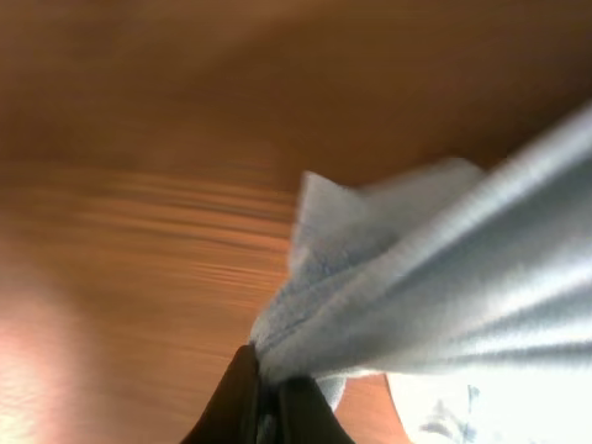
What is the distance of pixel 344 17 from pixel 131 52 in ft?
0.46

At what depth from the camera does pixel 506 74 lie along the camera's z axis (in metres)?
0.23

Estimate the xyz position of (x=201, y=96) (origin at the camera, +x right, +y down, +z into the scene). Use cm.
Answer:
(-6.1, -8.0, 25.2)

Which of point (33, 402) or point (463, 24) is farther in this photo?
point (33, 402)

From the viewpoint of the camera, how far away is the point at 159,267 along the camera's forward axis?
253 mm

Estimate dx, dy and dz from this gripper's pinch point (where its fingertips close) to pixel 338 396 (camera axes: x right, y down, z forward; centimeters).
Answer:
(3.0, 6.1, 12.6)

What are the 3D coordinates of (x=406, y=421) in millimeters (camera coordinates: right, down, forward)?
(58, 105, 214)

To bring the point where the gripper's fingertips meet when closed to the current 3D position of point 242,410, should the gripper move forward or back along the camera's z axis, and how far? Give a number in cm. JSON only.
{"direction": "back", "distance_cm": 3.2}

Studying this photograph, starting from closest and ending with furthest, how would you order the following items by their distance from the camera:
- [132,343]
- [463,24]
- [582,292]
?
1. [582,292]
2. [463,24]
3. [132,343]

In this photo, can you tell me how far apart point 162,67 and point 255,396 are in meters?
0.24

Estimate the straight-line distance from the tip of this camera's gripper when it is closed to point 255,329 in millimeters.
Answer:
152

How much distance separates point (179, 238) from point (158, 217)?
2.0 centimetres

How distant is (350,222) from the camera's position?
0.24 meters

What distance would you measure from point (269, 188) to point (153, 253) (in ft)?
0.28

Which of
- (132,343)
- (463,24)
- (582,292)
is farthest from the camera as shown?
(132,343)

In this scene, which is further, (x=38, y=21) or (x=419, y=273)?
(x=38, y=21)

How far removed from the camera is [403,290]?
22.9 cm

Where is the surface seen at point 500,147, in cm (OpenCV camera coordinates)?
(11.2, -4.1, 22.8)

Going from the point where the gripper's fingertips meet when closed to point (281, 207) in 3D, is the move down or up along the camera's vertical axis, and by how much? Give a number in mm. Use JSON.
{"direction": "up", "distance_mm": 43}

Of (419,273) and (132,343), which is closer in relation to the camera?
(419,273)

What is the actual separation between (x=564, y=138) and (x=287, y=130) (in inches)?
5.90

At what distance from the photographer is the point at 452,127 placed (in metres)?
0.23

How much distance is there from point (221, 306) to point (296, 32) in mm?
175

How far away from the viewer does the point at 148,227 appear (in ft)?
0.84

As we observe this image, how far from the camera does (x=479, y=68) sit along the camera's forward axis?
0.754ft

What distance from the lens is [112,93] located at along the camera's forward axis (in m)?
0.26

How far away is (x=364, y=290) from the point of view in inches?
9.07
